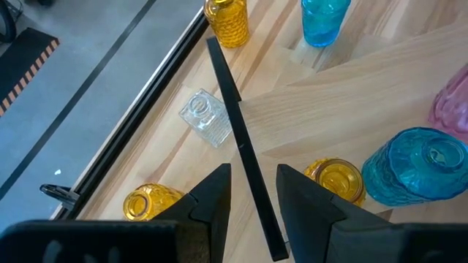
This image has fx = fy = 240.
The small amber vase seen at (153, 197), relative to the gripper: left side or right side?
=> Left.
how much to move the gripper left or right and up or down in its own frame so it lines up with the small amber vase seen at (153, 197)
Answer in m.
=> 0.109 m to the left; 0.114 m down.
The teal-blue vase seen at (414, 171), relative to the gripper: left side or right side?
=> Right.
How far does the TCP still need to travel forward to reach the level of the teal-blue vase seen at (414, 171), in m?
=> 0.072 m.
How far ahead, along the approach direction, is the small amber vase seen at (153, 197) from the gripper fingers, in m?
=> 0.145 m.
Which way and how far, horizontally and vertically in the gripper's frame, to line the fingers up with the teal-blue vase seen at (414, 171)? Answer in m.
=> 0.135 m to the right; 0.038 m down.
